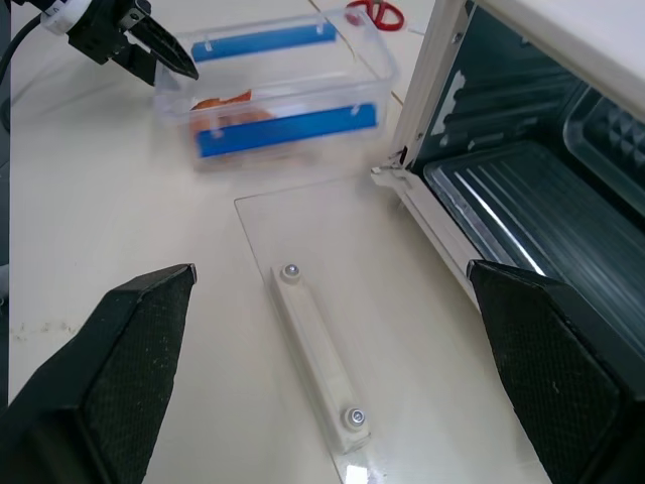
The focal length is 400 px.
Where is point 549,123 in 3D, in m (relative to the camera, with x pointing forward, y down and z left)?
(0.354, -0.107, -0.209)

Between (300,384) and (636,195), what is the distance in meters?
0.318

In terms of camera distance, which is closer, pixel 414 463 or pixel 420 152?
pixel 414 463

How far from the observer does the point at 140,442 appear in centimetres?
6.8

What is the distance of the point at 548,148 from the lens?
0.359 meters

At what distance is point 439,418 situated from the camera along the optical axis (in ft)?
0.779

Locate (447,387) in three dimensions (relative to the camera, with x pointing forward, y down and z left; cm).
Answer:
(24.9, 9.2, -8.3)

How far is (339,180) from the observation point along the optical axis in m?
0.359

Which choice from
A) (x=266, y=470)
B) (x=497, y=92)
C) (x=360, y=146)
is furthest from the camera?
(x=360, y=146)

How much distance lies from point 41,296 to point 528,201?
1.195 ft

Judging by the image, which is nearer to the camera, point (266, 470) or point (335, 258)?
point (266, 470)

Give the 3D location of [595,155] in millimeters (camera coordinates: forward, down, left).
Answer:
(352, -77, -249)

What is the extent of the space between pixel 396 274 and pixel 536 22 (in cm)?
17.6

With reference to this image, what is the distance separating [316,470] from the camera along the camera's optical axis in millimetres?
216

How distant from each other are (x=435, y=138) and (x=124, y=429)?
30.2 centimetres

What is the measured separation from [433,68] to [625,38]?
0.351 ft

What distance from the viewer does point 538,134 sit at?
1.180ft

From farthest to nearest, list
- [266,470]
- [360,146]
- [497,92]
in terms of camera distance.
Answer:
[360,146], [497,92], [266,470]

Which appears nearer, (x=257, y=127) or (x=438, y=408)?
(x=438, y=408)

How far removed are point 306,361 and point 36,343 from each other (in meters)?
0.168

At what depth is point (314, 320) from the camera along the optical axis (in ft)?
0.830

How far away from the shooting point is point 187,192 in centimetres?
33.4

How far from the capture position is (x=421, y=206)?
30.6 centimetres
